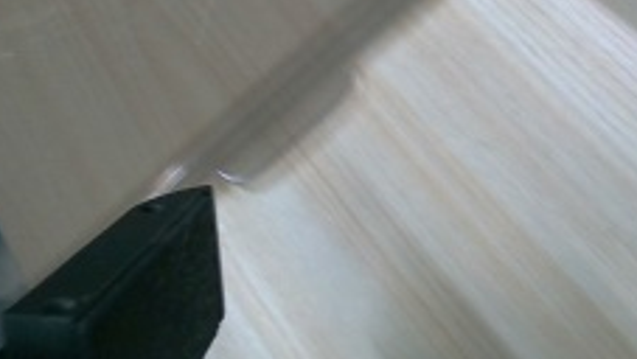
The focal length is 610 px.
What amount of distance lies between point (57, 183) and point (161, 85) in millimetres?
39

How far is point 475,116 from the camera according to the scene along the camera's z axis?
14.6 centimetres

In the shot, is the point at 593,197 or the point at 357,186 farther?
the point at 357,186

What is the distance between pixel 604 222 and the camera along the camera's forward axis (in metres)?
0.13

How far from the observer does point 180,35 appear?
0.18 metres

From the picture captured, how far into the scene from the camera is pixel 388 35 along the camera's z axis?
0.527 feet

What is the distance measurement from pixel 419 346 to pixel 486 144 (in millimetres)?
50

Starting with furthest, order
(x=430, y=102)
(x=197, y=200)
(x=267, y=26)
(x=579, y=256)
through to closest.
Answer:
(x=267, y=26)
(x=430, y=102)
(x=579, y=256)
(x=197, y=200)

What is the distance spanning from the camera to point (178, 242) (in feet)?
0.28

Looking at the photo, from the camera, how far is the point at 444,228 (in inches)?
5.54

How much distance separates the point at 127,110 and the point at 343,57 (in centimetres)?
6.3

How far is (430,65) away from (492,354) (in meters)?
0.07

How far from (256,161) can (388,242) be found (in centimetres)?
4.2

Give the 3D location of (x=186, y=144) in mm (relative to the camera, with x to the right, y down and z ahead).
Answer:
(-34, -9, 171)

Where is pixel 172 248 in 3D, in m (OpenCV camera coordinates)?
(-0.018, 0.009, 0.083)

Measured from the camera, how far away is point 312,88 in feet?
0.54

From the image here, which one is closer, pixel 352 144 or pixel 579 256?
pixel 579 256

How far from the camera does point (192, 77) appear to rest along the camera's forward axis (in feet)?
0.58

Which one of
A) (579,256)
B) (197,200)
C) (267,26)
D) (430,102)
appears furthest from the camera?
(267,26)

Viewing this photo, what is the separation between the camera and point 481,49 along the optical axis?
15.1cm

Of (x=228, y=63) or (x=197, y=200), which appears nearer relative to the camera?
(x=197, y=200)

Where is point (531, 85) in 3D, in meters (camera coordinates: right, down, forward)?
(0.052, -0.023, 0.143)

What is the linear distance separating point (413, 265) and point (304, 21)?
0.07m
